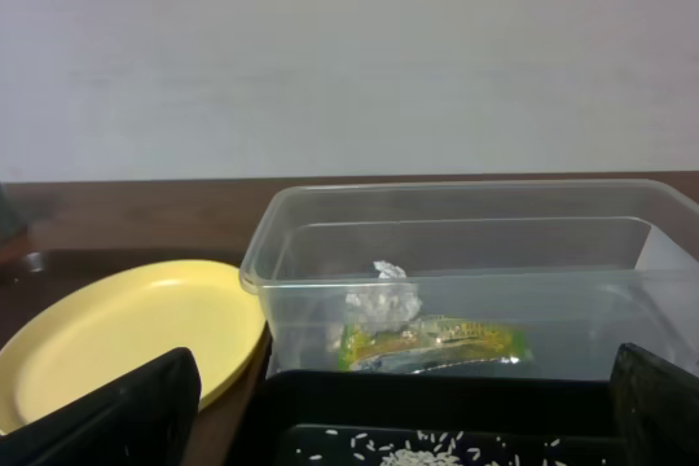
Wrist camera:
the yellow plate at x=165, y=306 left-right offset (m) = left 0.205
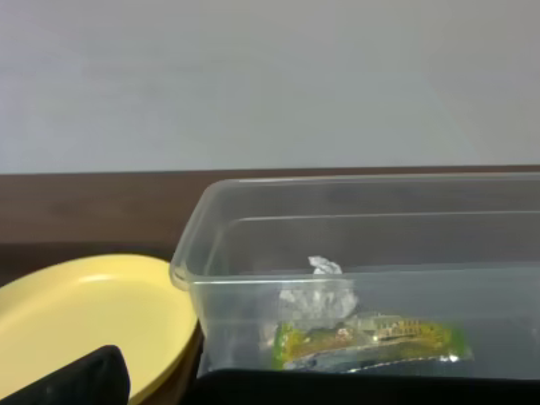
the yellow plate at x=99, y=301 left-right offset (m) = left 0.200
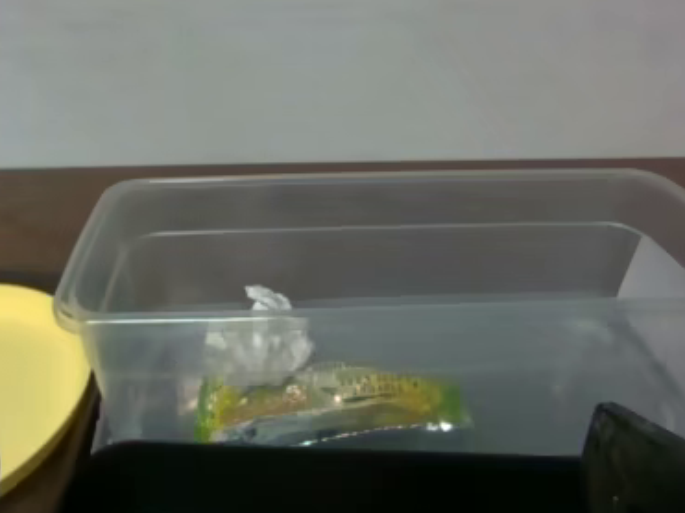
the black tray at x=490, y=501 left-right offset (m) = right 0.089
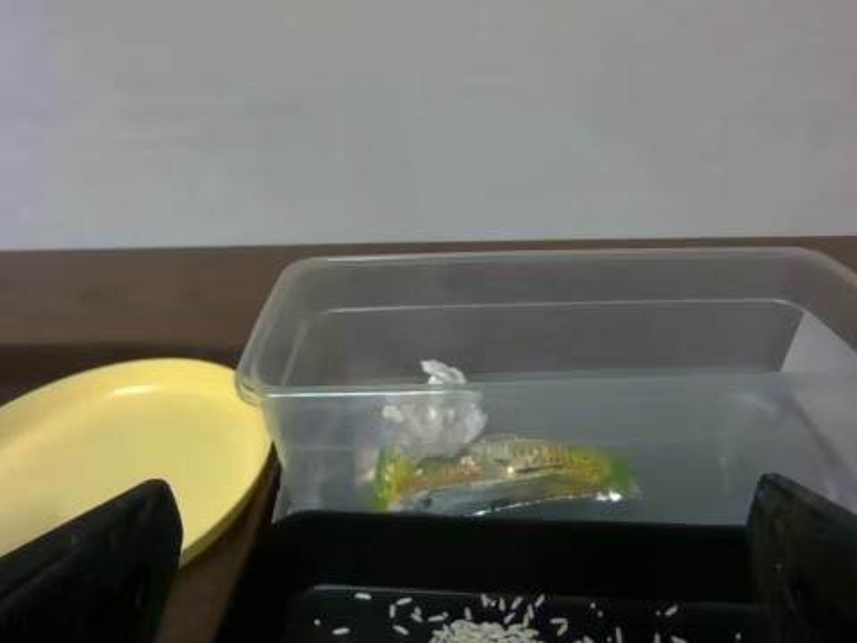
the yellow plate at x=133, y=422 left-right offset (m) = left 0.205
